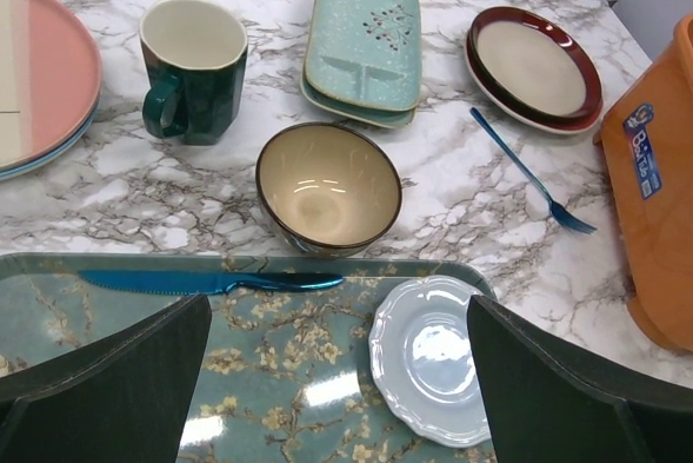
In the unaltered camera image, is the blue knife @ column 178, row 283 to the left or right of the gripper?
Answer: left
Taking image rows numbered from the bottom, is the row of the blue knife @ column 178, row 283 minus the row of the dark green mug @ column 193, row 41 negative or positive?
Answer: negative
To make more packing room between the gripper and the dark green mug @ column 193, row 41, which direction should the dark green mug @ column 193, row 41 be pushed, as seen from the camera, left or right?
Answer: left
